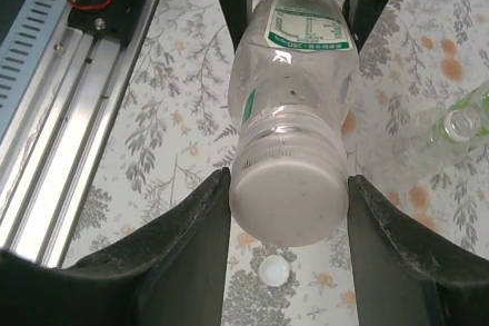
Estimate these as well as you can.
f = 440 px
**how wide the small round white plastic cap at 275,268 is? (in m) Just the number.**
0.03

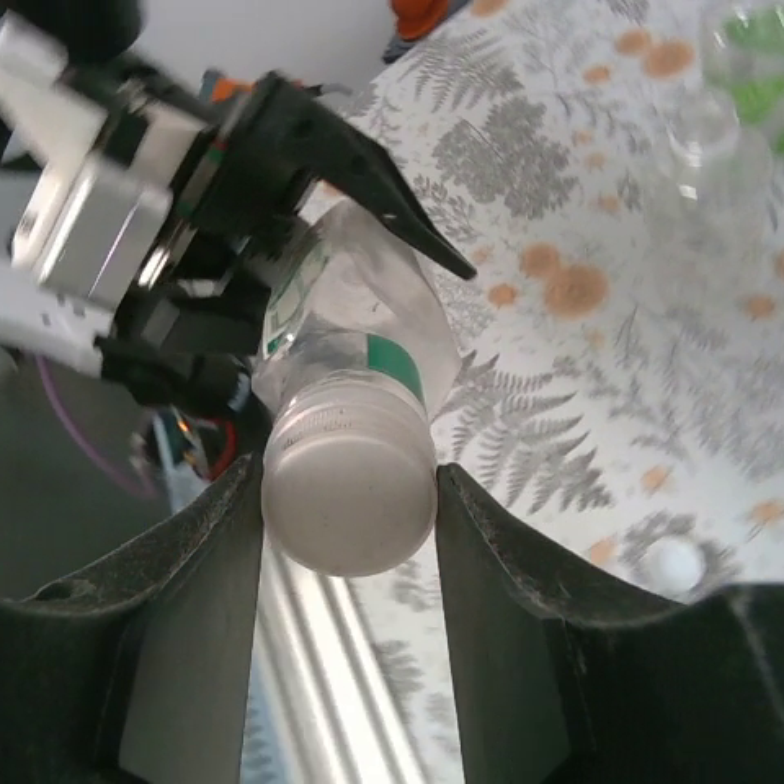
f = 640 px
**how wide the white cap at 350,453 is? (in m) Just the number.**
0.04

